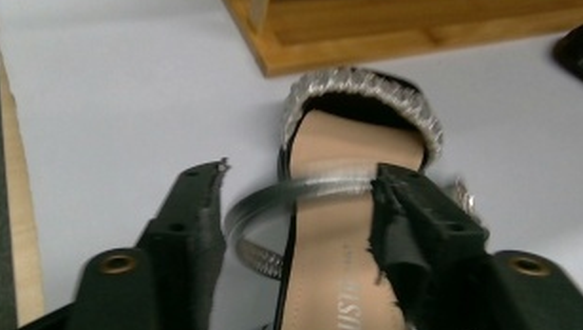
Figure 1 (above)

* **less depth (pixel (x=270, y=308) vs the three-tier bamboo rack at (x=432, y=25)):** Pixel (x=270, y=308)
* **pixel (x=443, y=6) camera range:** 39.8 centimetres
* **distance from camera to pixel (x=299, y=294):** 16.0 centimetres
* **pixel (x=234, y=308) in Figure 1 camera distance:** 19.3 centimetres
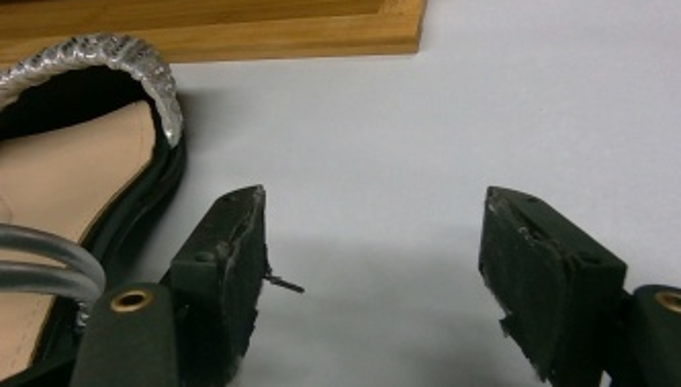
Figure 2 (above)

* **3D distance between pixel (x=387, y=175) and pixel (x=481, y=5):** 11.3 centimetres
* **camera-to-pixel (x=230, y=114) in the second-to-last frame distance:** 26.6 centimetres
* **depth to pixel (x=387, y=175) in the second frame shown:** 15.9 centimetres
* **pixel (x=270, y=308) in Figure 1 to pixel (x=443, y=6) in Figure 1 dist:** 33.3 centimetres
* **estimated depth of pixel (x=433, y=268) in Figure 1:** 8.0 centimetres
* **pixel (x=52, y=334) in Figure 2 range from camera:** 9.4 centimetres
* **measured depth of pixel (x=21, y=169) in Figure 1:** 21.3 centimetres
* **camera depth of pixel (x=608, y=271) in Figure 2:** 6.6 centimetres
